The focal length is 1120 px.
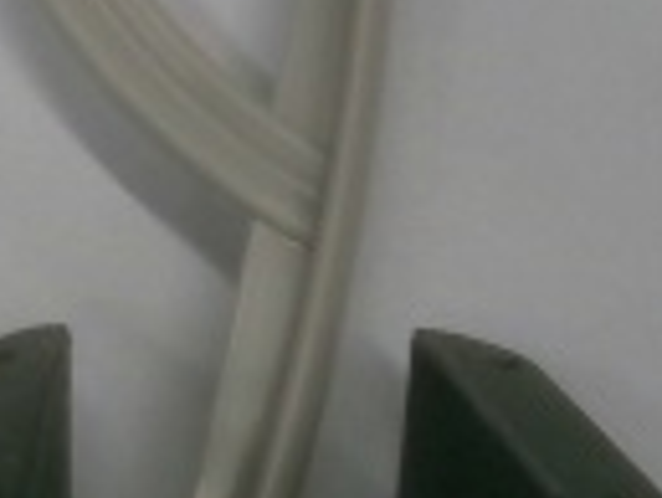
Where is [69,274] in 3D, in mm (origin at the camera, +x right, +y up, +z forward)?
(-26, -3, 110)

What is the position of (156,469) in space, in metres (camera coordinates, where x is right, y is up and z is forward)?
(-0.017, -0.021, 0.106)

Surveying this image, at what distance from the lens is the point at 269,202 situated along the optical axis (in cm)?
9.8

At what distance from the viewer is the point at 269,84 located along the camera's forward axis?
11.6 cm

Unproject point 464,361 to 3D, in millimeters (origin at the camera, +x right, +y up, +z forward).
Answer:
(10, -9, 90)

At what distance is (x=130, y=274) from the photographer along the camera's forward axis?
0.11 meters

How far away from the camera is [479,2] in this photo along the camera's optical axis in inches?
4.52

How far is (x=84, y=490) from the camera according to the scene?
10.5cm

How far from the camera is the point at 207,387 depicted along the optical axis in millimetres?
109

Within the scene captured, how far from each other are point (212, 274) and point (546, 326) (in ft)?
0.11

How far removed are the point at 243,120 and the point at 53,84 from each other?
26mm

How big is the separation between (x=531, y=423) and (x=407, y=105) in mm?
44

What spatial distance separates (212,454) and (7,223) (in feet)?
0.10

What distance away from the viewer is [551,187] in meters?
0.12

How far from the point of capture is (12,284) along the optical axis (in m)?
0.11

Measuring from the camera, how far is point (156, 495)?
0.346 ft
